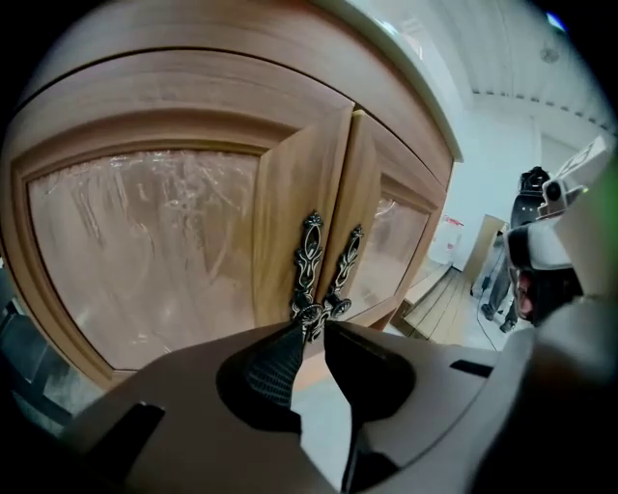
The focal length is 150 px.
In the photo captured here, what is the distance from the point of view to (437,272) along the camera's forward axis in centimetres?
110.1

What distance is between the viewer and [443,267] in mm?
1254

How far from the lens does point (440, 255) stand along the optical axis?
134.4 cm

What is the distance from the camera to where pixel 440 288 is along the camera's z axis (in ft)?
3.381

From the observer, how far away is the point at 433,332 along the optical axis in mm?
596

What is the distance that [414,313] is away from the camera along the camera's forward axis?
0.726 m
